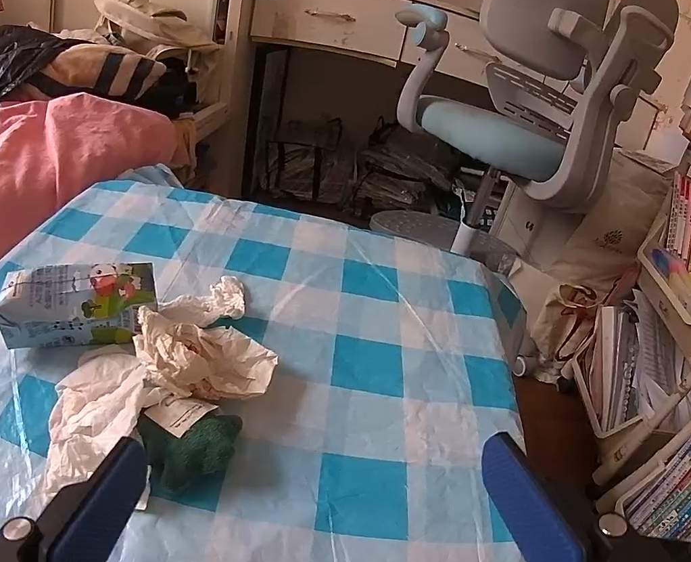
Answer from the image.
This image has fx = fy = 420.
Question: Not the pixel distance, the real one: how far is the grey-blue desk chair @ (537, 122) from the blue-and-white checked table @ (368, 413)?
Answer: 61.6 cm.

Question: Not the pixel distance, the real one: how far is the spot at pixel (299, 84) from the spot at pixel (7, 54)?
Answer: 116.5 cm.

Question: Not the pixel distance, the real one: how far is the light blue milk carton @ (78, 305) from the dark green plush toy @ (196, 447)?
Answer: 13.6 cm.

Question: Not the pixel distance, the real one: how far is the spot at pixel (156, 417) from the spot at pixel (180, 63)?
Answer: 94.3 cm.

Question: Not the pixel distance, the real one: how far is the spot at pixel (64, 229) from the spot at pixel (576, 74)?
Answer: 77.3 cm.

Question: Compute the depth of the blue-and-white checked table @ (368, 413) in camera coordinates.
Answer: 27.5 cm.

